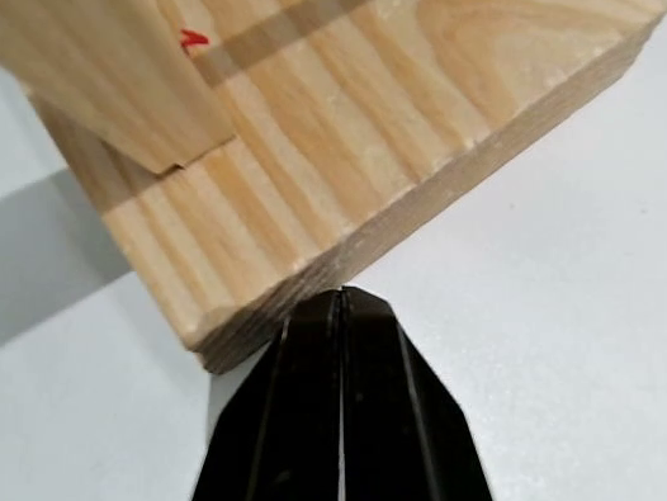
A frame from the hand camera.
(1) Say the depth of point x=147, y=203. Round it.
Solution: It's about 4in away.
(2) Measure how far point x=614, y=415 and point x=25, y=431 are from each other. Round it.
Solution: Somewhere around 6in.
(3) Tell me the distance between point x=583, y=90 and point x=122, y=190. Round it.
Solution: I get 5in.
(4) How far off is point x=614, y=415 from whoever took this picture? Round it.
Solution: Maybe 4in.
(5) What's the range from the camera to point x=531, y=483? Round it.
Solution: Around 3in.
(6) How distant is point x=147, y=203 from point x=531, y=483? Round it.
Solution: They're about 4in apart.
